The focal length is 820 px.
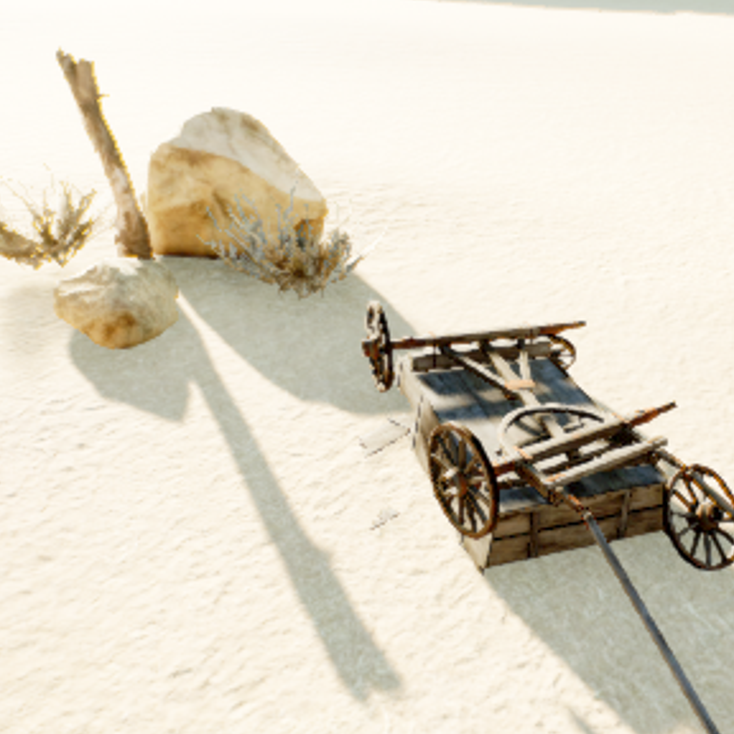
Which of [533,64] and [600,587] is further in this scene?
[533,64]

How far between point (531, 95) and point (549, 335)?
59.1 feet

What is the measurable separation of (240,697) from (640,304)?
6470 mm

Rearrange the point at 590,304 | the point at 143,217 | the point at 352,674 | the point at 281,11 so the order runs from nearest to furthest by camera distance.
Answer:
1. the point at 352,674
2. the point at 590,304
3. the point at 143,217
4. the point at 281,11

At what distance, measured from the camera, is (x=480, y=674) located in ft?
14.2

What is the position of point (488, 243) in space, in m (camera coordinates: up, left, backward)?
(1.67, -1.70, -11.09)

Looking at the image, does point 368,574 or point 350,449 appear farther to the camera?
point 350,449

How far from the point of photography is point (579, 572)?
5005 millimetres

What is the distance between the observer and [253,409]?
716cm

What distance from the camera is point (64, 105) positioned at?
67.2 ft

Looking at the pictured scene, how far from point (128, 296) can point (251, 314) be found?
130 cm

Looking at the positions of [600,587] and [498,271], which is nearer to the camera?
[600,587]

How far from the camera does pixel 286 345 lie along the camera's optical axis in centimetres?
830

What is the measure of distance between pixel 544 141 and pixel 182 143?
960 centimetres

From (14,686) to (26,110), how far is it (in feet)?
58.1

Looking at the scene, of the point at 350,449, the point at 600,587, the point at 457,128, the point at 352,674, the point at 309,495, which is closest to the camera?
the point at 352,674

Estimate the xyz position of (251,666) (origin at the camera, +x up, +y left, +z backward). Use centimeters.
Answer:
(-164, 60, -454)

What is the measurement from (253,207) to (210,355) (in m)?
2.28

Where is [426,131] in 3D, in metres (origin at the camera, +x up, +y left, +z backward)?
(5.12, -1.43, -18.16)

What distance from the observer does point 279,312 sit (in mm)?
9073

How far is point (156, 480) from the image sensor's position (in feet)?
20.5

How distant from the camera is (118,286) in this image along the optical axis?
8.20m

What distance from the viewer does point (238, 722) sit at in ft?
13.8
